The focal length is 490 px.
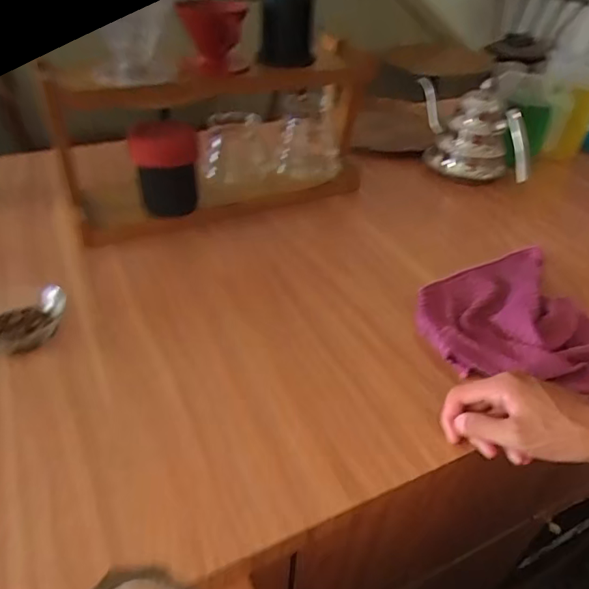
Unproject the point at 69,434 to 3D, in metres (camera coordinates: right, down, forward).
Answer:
(-0.199, 0.124, 0.434)

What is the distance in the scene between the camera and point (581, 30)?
228.7 cm

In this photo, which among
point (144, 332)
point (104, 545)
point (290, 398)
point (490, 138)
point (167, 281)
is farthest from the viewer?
point (490, 138)

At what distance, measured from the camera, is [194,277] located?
1.962 ft

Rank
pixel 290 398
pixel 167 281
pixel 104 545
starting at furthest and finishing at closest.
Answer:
pixel 167 281 → pixel 290 398 → pixel 104 545

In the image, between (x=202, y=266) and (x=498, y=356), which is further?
(x=202, y=266)

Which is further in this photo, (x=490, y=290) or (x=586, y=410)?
(x=490, y=290)

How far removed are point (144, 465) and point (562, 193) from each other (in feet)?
2.671

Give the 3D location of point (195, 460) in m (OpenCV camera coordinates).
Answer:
(-0.085, 0.142, 0.420)

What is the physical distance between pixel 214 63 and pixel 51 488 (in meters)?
0.558

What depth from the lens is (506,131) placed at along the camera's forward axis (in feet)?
2.575

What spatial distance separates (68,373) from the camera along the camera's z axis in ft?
1.603

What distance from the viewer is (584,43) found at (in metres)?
2.274

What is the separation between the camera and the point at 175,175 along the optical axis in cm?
65.5

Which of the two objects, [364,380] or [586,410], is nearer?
[586,410]

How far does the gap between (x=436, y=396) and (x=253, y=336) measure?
0.656 feet

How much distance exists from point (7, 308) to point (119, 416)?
8.53 inches

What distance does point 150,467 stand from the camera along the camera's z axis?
0.413 metres

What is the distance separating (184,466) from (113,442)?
0.068 meters

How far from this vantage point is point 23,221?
717 millimetres

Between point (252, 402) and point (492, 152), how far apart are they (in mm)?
597

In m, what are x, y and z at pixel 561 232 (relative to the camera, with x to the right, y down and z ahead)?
(0.438, -0.101, 0.806)

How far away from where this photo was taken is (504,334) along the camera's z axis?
533 mm
